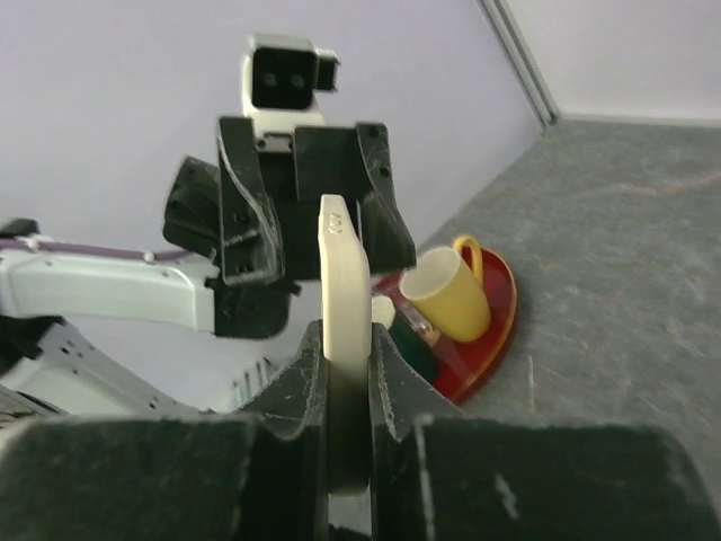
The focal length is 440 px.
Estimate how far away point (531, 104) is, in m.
0.838
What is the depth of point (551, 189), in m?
0.659
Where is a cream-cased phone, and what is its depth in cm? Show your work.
Pixel: (344, 259)
Opposite edges: (323, 345), (371, 343)
Apparent span = √((371 - 323)² + (345 - 343)²) = 48 px
Physical span ≈ 1.2 cm
Distance = focal length · physical span / apparent span = 440 · 1.2 / 48 = 11.0 cm
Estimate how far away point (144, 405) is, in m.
0.475
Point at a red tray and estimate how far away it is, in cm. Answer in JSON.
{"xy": [471, 363], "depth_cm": 52.0}
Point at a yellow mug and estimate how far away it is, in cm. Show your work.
Pixel: (444, 287)
Opposite edges: (424, 252), (491, 318)
Apparent span = √((491 - 424)² + (318 - 252)²) = 94 px
Physical span ≈ 11.3 cm
Distance = focal length · physical span / apparent span = 440 · 11.3 / 94 = 52.9 cm
